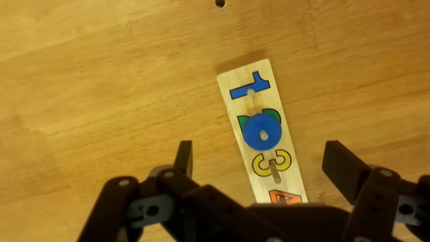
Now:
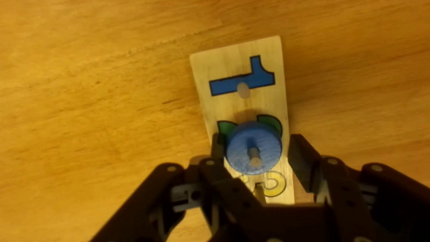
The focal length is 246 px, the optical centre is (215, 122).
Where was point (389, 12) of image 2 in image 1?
[354, 59]
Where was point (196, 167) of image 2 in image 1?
on the gripper
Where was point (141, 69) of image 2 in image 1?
[205, 97]
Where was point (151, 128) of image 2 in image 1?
[207, 135]
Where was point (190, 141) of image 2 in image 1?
[233, 144]
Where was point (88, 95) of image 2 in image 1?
[170, 113]
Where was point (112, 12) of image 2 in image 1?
[191, 64]
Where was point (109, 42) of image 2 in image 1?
[187, 81]
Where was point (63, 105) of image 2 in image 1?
[154, 120]
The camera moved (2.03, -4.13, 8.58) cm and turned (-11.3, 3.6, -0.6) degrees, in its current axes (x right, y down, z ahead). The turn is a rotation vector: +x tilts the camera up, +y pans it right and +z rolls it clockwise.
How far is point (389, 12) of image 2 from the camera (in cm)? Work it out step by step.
Same point in image 1: (354, 59)
Lens distortion: small
Corrected for the turn = (354, 59) rotated by (11.3, -3.6, 0.6) degrees = (344, 9)
Disparity in x = 344 - 389 = -45 px
Pixels from centre = 344 - 215 = 129 px
Depth = (focal length * move right - pixels from centre * move ahead) / disparity = (246 * 2.03 - 129 * 8.58) / (-45) = (499.38 - 1106.82) / (-45) = -607.44 / (-45) = 13.5 cm
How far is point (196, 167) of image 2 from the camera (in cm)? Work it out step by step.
Same point in image 1: it moves with the camera, so can't triangulate
Estimated depth ≈ 12.7 cm
